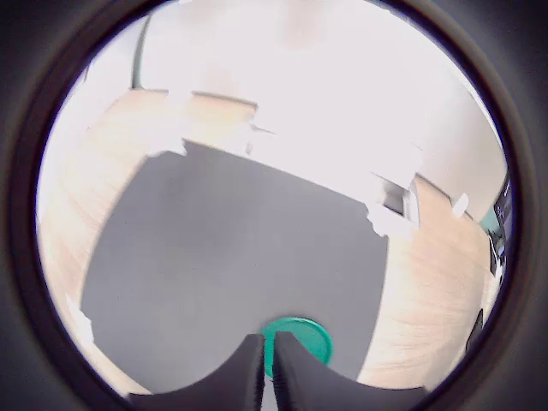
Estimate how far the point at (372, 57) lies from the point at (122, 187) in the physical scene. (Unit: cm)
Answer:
42.5 cm
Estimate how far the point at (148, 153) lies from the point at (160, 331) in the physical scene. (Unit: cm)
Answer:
27.4 cm
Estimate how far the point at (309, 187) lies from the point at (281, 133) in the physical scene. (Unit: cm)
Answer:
13.5 cm
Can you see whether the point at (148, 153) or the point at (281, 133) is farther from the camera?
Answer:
the point at (281, 133)
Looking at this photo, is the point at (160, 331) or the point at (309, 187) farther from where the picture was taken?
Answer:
the point at (309, 187)
